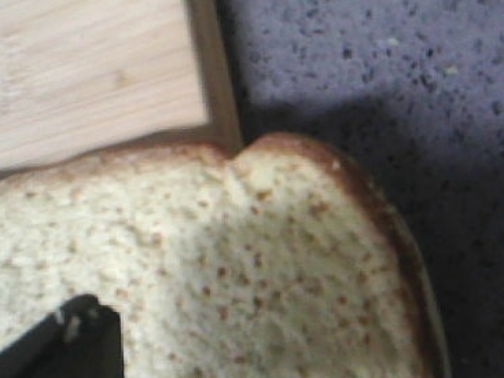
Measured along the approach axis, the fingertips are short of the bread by 1 inch.
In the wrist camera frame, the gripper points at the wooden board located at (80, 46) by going up.
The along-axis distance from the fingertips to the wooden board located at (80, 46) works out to 3 inches.
